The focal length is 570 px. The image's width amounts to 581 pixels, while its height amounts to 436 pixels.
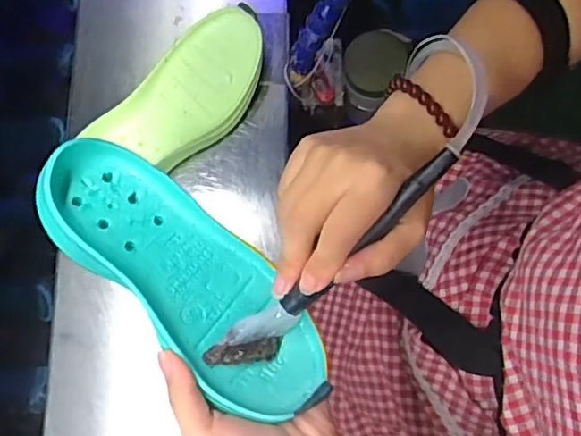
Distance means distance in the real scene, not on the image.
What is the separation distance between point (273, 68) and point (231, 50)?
0.054 metres

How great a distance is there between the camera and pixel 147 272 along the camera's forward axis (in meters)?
0.331

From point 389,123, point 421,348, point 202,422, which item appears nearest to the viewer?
point 202,422

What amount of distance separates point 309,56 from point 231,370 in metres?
0.367

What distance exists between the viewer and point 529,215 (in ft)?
1.477

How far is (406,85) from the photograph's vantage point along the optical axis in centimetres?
34.4

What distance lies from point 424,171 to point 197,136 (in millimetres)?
356

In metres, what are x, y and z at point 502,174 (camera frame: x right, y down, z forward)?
(0.183, -0.037, 0.495)

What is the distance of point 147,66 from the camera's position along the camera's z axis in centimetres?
64.1

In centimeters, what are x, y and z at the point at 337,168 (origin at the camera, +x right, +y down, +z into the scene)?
(2.4, -2.5, 28.7)

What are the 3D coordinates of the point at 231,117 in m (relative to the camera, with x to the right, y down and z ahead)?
(-0.063, -0.106, 0.606)

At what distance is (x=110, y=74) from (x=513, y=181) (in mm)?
440

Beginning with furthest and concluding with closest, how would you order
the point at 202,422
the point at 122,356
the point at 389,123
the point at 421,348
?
the point at 122,356 > the point at 421,348 > the point at 389,123 > the point at 202,422

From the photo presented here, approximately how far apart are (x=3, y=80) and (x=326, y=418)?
634 mm

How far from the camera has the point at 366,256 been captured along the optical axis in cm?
30.0

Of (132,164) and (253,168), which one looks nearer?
(132,164)

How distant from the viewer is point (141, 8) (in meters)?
0.666

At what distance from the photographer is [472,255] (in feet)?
1.458

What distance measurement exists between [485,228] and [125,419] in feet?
1.273

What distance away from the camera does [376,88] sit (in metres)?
0.656

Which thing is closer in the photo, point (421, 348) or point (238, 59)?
point (421, 348)

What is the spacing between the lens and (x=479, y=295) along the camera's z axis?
17.19 inches
